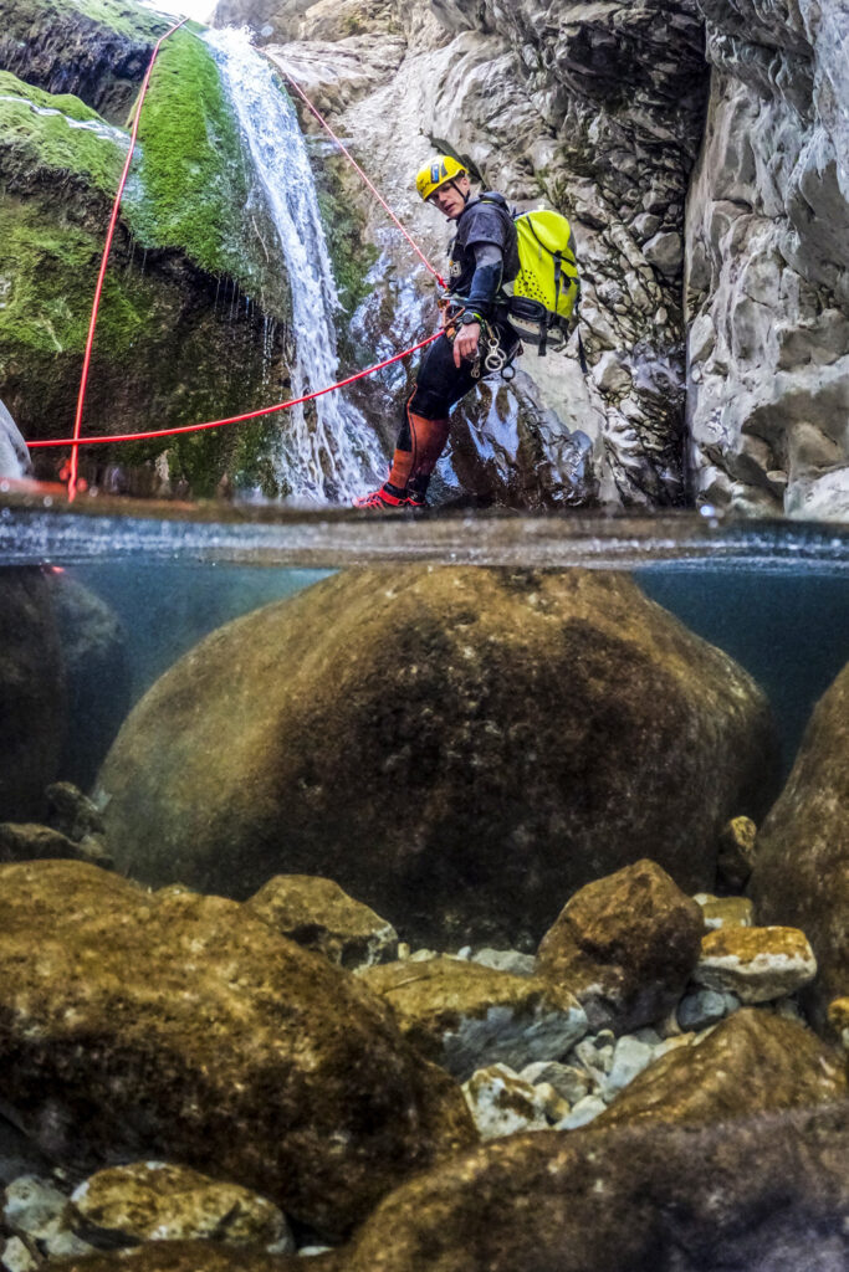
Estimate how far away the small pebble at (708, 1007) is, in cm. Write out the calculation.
Endpoints: (679, 1027), (731, 994)
True span ≈ 13.1 cm
Span in pixels = √((731 − 679)² + (1027 − 994)²) = 62 px
Focal length ≈ 920 px
Depth = focal length × true span / span in pixels = 920 × 13.1 / 62 = 194.4 cm
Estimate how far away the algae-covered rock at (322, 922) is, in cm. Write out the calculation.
Endpoints: (270, 879), (387, 961)
True span ≈ 31.9 cm
Span in pixels = √((387 − 270)² + (961 − 879)²) = 143 px
Depth = focal length × true span / span in pixels = 920 × 31.9 / 143 = 205.2 cm
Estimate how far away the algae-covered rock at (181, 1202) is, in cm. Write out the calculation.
Endpoints: (69, 1202), (283, 1213)
True span ≈ 36.5 cm
Span in pixels = √((283 − 69)² + (1213 − 1202)²) = 214 px
Depth = focal length × true span / span in pixels = 920 × 36.5 / 214 = 156.9 cm
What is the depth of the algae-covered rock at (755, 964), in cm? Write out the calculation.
Endpoints: (696, 965), (817, 969)
True span ≈ 26.7 cm
Span in pixels = √((817 − 696)² + (969 − 965)²) = 121 px
Depth = focal length × true span / span in pixels = 920 × 26.7 / 121 = 203.0 cm
